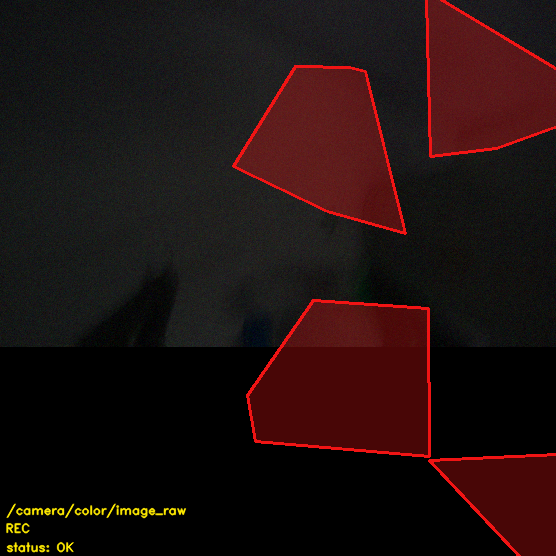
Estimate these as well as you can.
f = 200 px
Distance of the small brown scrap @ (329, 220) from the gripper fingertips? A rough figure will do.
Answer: About 10 in
